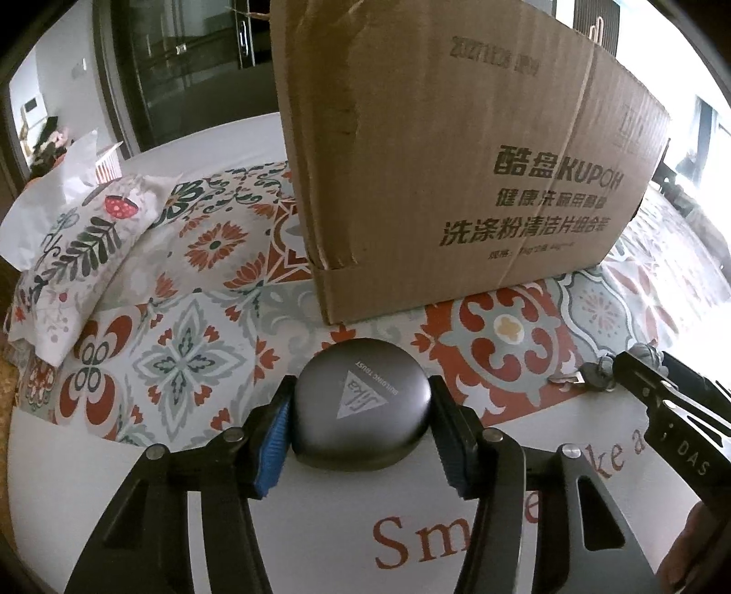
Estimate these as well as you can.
What depth does the camera see the cardboard box at x=457, y=160 at?
Answer:
~3.1 inches
How far is the surface at x=133, y=368 beyond the grey round case at x=360, y=406 as seen from the camera?
Answer:
~1.3 inches
From this vantage point, how far off is the surface at x=542, y=253?
Answer:
~5.4 inches
At what distance from the camera does the surface at x=181, y=152 appear?
Answer:
~14.0 inches
depth from camera for the surface at x=409, y=117
Answer:
~2.5 inches
In this picture, how far from the camera is the surface at x=250, y=392?
Answer:
~4.9 inches
